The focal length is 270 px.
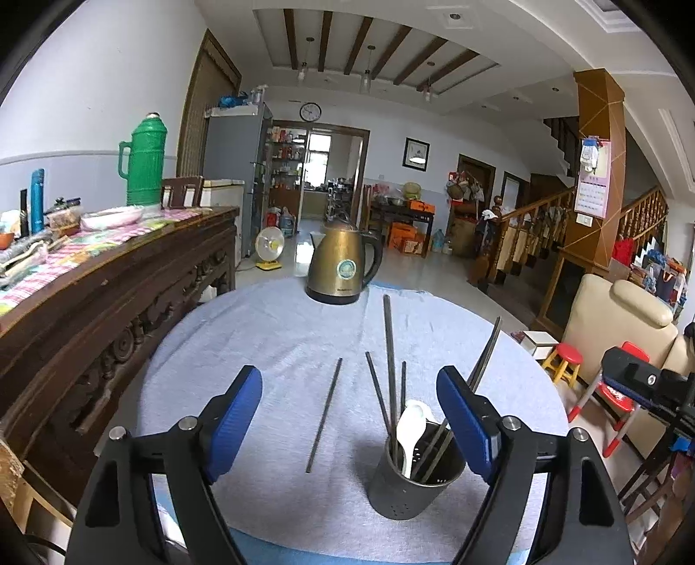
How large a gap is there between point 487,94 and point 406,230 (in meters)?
2.614

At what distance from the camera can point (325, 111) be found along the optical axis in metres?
3.730

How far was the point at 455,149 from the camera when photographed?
418.6 cm

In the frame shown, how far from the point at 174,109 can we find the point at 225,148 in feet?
2.831

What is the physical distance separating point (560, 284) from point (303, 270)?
8.375 feet

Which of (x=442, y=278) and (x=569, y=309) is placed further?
(x=442, y=278)

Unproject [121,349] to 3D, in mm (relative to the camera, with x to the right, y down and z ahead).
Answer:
(-359, 82, 306)

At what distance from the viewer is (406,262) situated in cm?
365.7

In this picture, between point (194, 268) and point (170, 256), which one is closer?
point (170, 256)

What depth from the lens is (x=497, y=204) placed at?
2.767 m

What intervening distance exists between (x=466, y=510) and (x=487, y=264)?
10.981ft

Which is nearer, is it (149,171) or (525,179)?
(149,171)

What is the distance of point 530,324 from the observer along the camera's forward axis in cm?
213.7

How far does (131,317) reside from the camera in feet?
1.079

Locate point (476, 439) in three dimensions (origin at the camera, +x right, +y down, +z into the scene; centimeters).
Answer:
(4.2, 4.6, 7.0)

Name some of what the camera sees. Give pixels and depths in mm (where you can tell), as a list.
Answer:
- dark metal utensil holder (413, 483): 175 mm
- brass electric kettle (342, 265): 674 mm
- cream sofa (616, 330)
- green thermos (143, 160): 534 mm
- carved wooden sideboard (108, 304)
- white spoon (411, 430): 227 mm

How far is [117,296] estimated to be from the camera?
28.5cm

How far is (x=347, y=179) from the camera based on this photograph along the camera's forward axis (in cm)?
454.6
